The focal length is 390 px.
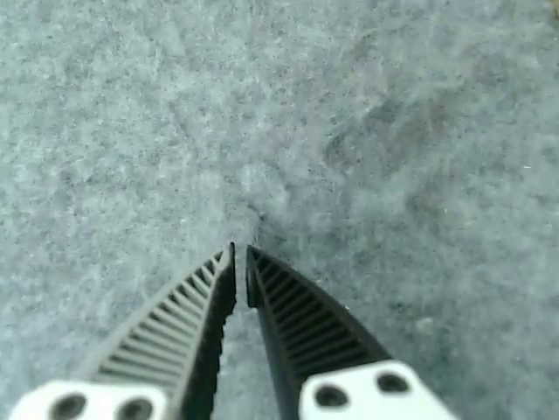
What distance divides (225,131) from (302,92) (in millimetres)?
35

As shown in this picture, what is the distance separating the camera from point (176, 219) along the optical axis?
5.85 inches

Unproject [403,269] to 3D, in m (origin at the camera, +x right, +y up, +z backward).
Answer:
(0.046, -0.020, -0.143)

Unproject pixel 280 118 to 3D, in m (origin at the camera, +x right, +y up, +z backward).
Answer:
(0.001, 0.037, -0.156)

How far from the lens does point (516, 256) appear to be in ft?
0.469

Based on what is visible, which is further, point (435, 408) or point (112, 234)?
point (112, 234)

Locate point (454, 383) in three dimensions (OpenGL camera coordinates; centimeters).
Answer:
(6.0, -5.8, -13.4)

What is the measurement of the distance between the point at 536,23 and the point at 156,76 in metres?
0.158

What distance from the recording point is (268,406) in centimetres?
13.4

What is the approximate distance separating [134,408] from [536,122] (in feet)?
0.544

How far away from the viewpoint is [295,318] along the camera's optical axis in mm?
98

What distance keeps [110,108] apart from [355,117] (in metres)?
0.098

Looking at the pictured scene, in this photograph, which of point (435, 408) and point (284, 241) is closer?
point (435, 408)

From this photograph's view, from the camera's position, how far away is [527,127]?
0.153 m

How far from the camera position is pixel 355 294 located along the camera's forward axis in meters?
0.141

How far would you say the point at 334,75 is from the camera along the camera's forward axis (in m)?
0.159

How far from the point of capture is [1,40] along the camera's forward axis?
0.167 meters

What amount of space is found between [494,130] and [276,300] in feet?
0.364

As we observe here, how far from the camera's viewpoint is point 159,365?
0.276 feet

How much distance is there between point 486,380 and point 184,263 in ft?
0.369

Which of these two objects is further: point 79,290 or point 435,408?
point 79,290
